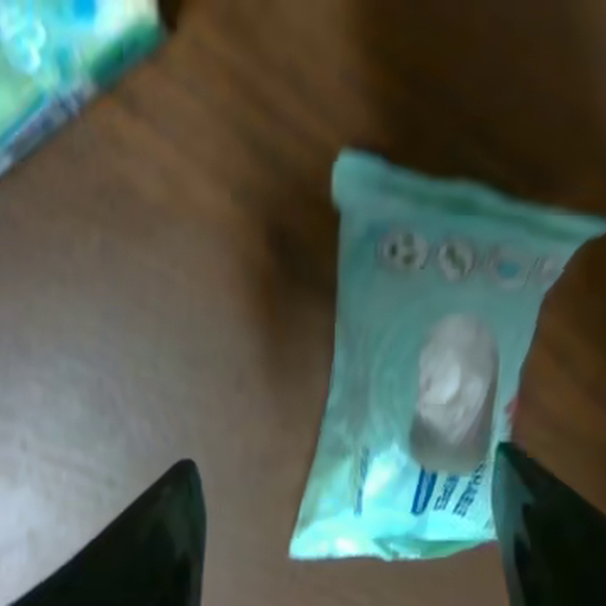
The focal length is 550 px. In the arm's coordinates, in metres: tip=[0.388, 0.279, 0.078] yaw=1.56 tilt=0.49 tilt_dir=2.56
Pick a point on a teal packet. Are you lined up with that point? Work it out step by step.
Teal packet: at (457, 253)
Where the gripper would land: (262, 403)
Offset right in the image ≈ 0.051 m
Offset up in the image ≈ 0.048 m
Image right, in the arm's axes = (cos(yaw), sin(yaw)) = (cos(1.56), sin(1.56)) = (0.011, 1.000)
Image up, in the arm's axes = (-sin(yaw), cos(yaw)) = (-1.000, 0.011)
Move = offset right × image right + offset up × image up = 0.051 × (0.011, 1.000) + 0.048 × (-1.000, 0.011) = (-0.047, 0.052) m
Goal = tip + move = (0.388, 0.279) + (-0.047, 0.052) = (0.341, 0.331) m
Distance to move = √((-0.047)² + 0.052²) = 0.070 m
Lined up (within 0.02 m)? 0.070 ≥ 0.02, so no
